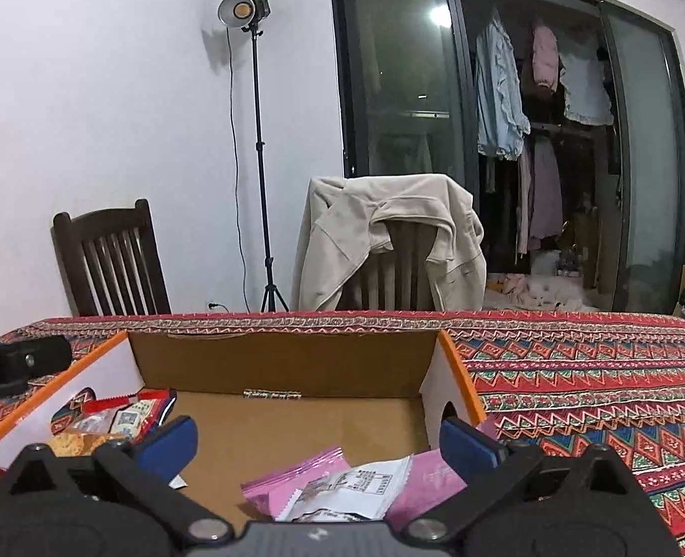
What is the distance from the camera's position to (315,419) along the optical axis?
31.4 cm

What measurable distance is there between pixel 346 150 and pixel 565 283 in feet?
8.173

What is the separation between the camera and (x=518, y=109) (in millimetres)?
2140

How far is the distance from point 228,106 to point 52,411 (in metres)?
1.708

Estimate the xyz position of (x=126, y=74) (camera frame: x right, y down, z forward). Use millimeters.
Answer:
(-682, -707, 945)

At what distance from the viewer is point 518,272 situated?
324.8 centimetres

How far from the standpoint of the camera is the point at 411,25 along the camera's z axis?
1700mm

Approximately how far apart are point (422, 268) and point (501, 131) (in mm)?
1650

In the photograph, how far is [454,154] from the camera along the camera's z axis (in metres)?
1.867

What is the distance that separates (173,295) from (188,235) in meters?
0.252

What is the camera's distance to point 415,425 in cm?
30.0

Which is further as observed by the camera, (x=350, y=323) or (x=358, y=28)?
(x=358, y=28)

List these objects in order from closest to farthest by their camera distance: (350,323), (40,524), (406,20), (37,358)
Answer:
(40,524) < (37,358) < (350,323) < (406,20)

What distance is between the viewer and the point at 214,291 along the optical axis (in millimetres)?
1559

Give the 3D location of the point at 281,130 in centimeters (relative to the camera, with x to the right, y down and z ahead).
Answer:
(-28.3, -72.8, 170.1)

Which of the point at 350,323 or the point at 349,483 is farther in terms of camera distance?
the point at 350,323

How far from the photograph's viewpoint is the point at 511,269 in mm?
3207

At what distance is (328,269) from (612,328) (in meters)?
0.774

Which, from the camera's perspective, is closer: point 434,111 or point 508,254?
point 434,111

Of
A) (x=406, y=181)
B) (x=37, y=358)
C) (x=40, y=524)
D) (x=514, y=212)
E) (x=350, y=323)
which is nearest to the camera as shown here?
(x=40, y=524)

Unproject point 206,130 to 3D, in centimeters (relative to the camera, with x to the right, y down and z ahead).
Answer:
(-57.6, -66.8, 147.4)

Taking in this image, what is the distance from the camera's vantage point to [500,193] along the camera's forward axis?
2908mm

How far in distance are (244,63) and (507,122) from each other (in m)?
1.653
